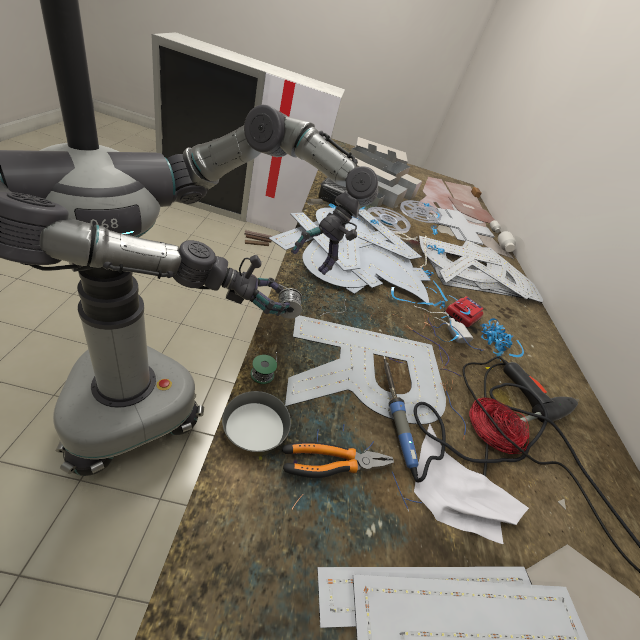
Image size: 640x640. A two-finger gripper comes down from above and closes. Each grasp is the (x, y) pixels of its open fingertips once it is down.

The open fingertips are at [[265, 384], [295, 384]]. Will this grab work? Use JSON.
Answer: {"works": false, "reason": "finger_hits_object"}

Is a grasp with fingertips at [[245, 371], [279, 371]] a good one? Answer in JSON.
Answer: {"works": true}

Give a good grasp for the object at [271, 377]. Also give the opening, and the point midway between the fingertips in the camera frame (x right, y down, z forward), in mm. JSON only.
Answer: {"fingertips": [[246, 368], [279, 375]], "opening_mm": 65, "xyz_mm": [-109, 100, 687]}

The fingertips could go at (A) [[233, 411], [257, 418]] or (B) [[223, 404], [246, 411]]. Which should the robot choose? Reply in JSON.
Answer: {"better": "B", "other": "too_narrow"}

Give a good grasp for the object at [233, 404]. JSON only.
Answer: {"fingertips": [[259, 413], [269, 391]]}

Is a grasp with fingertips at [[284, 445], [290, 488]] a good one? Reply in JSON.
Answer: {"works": false, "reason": "off_balance"}

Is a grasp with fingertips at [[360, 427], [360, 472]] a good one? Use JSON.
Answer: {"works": false, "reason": "off_balance"}

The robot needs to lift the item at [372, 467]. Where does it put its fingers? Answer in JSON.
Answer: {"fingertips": [[336, 442], [343, 480]]}

